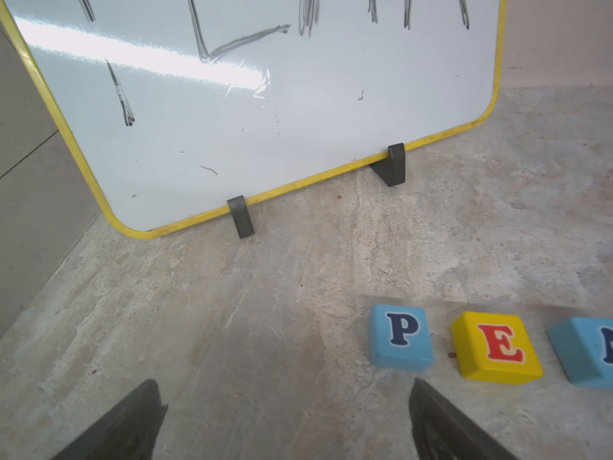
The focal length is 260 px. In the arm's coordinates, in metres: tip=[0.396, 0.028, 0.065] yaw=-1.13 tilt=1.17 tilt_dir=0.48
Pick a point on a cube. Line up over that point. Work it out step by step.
Cube: at (401, 349)
Where the gripper would land: (295, 413)
Error right in the picture: about 0.058 m
Error up in the picture: about 0.024 m
Picture right, in the arm's axes = (cos(yaw), sin(yaw)) = (cos(-1.13), sin(-1.13)) = (0.427, -0.904)
Picture up, in the arm's axes = (-sin(yaw), cos(yaw)) = (0.904, 0.427)
Move = error right * picture right + error up * picture up = 0.058 * (0.427, -0.904) + 0.024 * (0.904, 0.427) = (0.046, -0.042) m
New position = tip + move = (0.396, 0.028) + (0.046, -0.042) = (0.442, -0.014) m
Length of the move = sqrt(0.046^2 + (-0.042)^2) = 0.062 m
Lined up already (within 0.02 m)? 0.062 >= 0.02, so no
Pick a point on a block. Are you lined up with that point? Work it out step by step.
Block: at (496, 355)
Where the gripper would land: (295, 413)
Error right in the picture: about 0.102 m
Error up in the picture: about 0.019 m
Picture right, in the arm's axes = (cos(yaw), sin(yaw)) = (cos(-1.13), sin(-1.13)) = (0.427, -0.904)
Picture up, in the arm's axes = (-sin(yaw), cos(yaw)) = (0.904, 0.427)
Move = error right * picture right + error up * picture up = 0.102 * (0.427, -0.904) + 0.019 * (0.904, 0.427) = (0.061, -0.084) m
New position = tip + move = (0.396, 0.028) + (0.061, -0.084) = (0.457, -0.056) m
Length of the move = sqrt(0.061^2 + (-0.084)^2) = 0.104 m
Lined up (within 0.02 m)? 0.104 >= 0.02, so no
